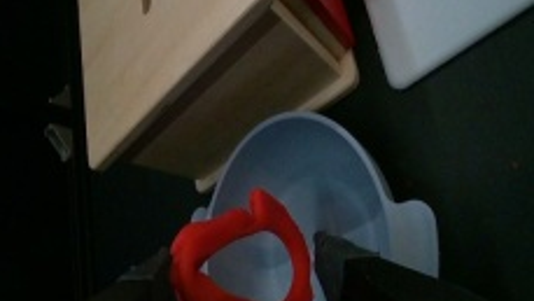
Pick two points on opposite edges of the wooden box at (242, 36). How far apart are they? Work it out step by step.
True size ≈ 16.5 cm
Edges: (81, 46), (333, 31)
Apparent size = sqrt((333 - 81)^2 + (46 - 31)^2) = 252 px
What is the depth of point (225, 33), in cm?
16.4
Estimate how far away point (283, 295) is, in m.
0.245
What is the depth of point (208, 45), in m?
0.170
